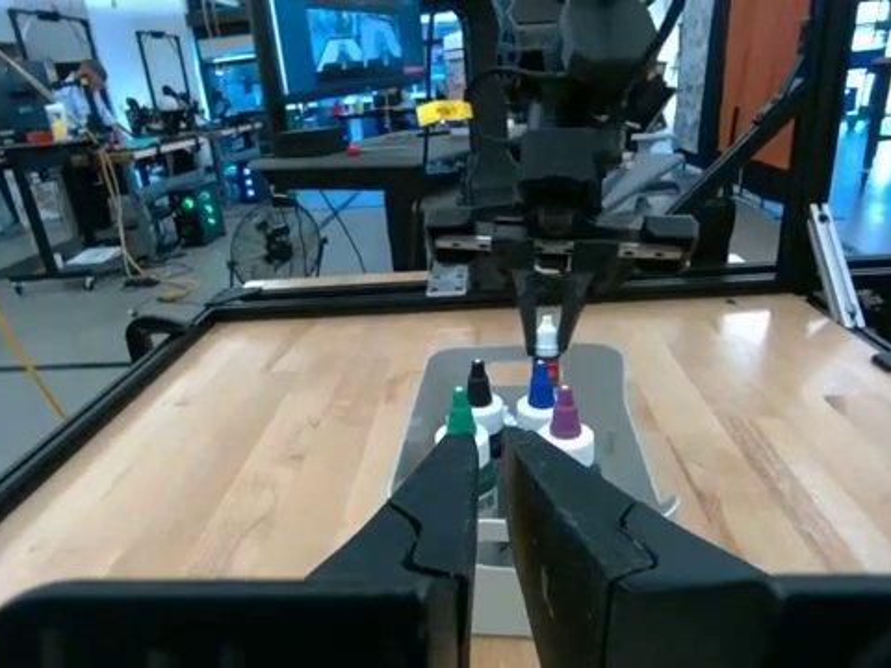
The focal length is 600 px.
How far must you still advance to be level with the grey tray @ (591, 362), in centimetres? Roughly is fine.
31

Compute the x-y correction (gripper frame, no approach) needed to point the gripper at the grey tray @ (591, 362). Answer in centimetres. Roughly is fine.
right 11; down 11

